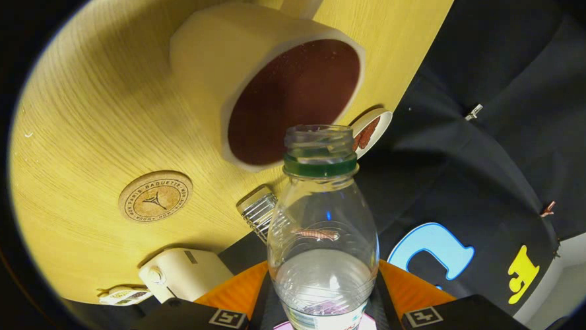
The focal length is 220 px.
which farther the spot at <332, 294> or the round cork coaster near <156, 196>: the round cork coaster near <156, 196>
the spot at <179, 301> distance to camera: 7 cm
estimated depth of the spot at <188, 137>: 19 cm
